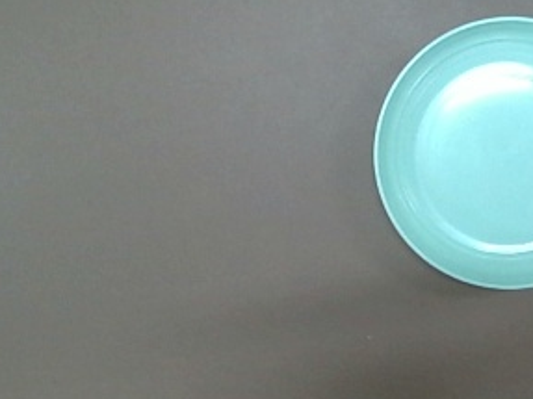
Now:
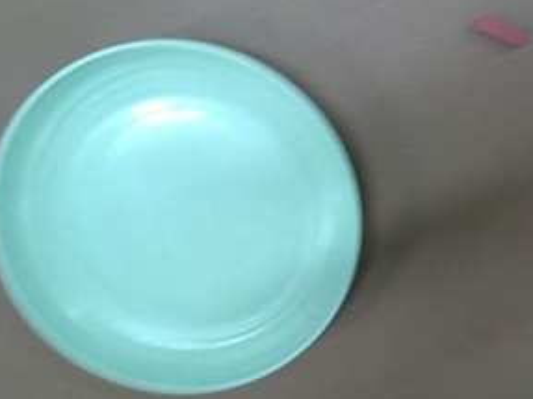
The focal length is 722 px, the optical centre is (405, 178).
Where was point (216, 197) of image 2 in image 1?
[532, 146]
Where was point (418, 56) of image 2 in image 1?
out of view
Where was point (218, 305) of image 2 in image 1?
[507, 228]
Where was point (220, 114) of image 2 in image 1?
out of view
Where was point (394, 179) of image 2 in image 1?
out of view
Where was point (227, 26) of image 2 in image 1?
out of view
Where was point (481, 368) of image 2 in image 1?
out of view
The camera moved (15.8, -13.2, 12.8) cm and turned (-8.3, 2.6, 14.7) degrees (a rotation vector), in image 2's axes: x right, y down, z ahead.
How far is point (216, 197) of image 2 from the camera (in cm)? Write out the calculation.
Match in image 1: (532, 146)
Lens distortion: small
Corrected for the turn = (532, 146) rotated by (8.3, -2.6, -14.7) degrees = (475, 14)
Shift in x = 475 - 216 = 259 px
Pixels from centre = 475 - 405 = 70 px
Depth = (focal length * move right - pixels from centre * move ahead) / shift = (722 * 15.8 - 70 * 12.8) / 259 = (11407.6 - 896) / 259 = 10511.6 / 259 = 40.6 cm
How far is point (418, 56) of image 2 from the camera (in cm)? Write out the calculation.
Match in image 1: out of view, so can't triangulate
Estimated depth: about 39.8 cm
